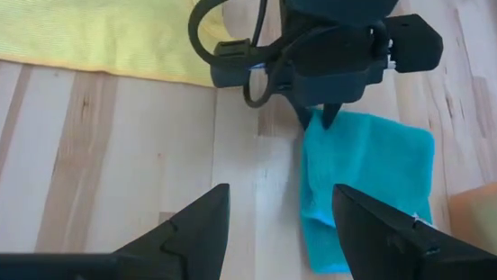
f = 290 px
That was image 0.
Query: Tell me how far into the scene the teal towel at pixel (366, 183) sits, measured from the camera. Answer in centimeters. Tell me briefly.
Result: Close to 29.1 centimeters.
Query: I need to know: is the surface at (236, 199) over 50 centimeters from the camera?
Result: No
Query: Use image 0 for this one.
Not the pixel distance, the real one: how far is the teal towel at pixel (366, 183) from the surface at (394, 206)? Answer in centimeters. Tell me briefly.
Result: Looks like 3.6 centimeters.
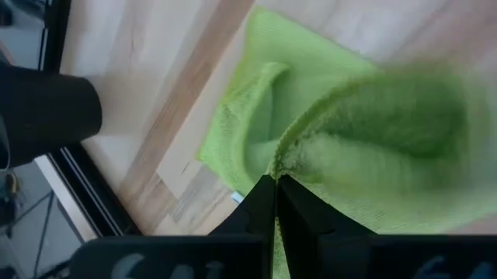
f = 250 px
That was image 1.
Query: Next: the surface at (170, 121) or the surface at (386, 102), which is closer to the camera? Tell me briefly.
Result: Going with the surface at (386, 102).
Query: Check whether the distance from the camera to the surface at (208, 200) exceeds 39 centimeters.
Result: No
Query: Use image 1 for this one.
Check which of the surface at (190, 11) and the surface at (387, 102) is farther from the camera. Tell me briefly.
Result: The surface at (190, 11) is deeper.
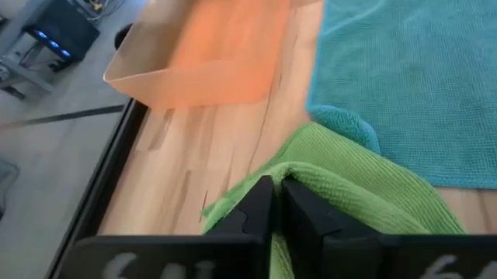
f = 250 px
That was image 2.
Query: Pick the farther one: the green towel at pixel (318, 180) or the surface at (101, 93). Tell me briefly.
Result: The surface at (101, 93) is deeper.
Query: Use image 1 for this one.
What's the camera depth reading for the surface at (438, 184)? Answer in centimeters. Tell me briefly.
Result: It's roughly 14.1 centimeters from the lens.
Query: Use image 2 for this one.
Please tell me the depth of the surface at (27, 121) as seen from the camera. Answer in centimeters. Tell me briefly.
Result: 254.5 centimeters, roughly.
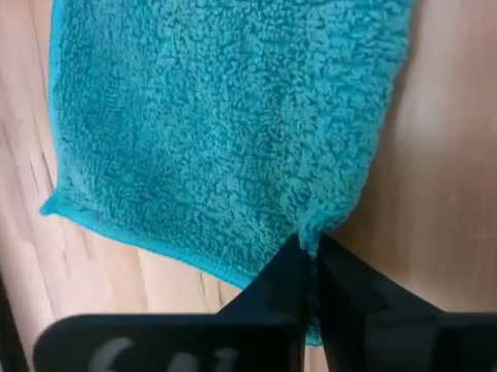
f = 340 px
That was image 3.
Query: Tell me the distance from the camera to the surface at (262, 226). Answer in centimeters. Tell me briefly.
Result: Looks like 11.5 centimeters.
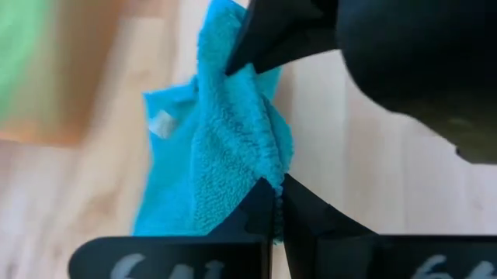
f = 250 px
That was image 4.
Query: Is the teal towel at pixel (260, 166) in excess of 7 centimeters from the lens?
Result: Yes
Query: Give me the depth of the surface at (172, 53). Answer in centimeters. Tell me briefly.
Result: About 22.6 centimeters from the camera.
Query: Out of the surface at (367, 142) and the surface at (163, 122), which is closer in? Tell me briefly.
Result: That's the surface at (163, 122).
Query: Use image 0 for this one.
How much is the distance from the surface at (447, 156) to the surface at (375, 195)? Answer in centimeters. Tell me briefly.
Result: About 13.0 centimeters, straight-line.
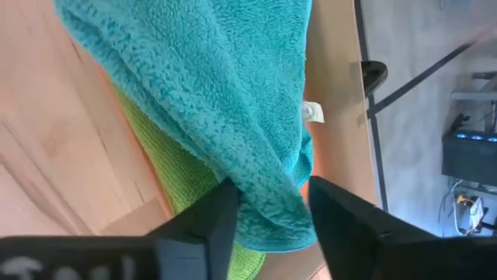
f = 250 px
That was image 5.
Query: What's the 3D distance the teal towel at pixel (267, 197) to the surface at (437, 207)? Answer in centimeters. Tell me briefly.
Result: Somewhere around 348.6 centimeters.
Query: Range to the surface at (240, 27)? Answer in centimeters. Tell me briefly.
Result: Its depth is about 12.5 centimeters.
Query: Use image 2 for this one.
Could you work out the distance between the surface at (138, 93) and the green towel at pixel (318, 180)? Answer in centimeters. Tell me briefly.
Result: Estimated: 25.3 centimeters.
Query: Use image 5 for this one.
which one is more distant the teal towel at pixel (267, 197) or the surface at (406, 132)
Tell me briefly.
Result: The surface at (406, 132) is farther.
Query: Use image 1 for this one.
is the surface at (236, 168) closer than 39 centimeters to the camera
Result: Yes
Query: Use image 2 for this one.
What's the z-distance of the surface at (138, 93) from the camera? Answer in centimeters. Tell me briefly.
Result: Estimated at 28.7 centimeters.
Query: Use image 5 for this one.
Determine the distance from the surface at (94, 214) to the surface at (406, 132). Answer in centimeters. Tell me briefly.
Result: Roughly 244.8 centimeters in a straight line.
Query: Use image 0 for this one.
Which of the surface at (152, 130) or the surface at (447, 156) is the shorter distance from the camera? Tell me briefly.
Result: The surface at (152, 130) is the nearer one.
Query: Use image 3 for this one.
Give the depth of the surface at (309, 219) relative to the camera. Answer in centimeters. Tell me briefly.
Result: The surface at (309, 219) sits about 10.1 centimeters away.
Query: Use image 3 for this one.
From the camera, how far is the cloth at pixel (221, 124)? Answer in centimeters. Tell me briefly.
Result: The cloth at pixel (221, 124) sits about 11.6 centimeters away.
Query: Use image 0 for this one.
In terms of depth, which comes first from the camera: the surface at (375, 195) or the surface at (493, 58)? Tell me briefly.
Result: The surface at (375, 195) is nearer.
